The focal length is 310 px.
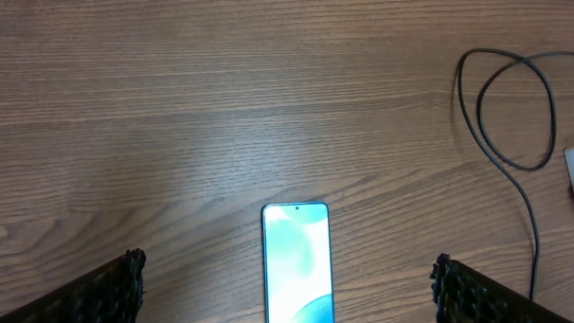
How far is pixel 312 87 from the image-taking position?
36.9 centimetres

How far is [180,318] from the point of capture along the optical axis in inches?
11.79

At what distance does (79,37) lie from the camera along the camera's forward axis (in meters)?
0.305

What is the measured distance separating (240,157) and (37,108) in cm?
19.3

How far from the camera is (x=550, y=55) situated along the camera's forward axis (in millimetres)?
498

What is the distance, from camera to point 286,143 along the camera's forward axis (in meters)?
0.352

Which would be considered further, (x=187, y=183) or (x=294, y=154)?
(x=294, y=154)

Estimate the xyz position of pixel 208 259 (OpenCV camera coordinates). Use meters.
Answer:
(-0.080, 0.099, 0.314)

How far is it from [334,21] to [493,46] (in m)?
0.267

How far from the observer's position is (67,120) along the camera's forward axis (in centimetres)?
29.3

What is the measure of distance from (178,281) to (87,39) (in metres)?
0.257

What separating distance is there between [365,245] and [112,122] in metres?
0.305

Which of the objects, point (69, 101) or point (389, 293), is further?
point (389, 293)

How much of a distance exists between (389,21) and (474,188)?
0.257m

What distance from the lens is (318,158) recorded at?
14.19 inches

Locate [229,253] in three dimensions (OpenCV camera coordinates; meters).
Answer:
(-0.059, 0.096, 0.320)

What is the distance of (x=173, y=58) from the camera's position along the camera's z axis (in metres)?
0.328

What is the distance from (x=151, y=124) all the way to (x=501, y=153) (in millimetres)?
470

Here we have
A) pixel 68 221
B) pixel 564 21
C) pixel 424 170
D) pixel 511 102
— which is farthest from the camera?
pixel 564 21

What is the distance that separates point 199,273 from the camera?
0.309m

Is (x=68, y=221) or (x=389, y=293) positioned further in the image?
(x=389, y=293)

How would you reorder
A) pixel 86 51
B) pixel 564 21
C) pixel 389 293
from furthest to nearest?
pixel 564 21, pixel 389 293, pixel 86 51

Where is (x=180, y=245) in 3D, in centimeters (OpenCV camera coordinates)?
(-10.6, 8.4, 30.8)
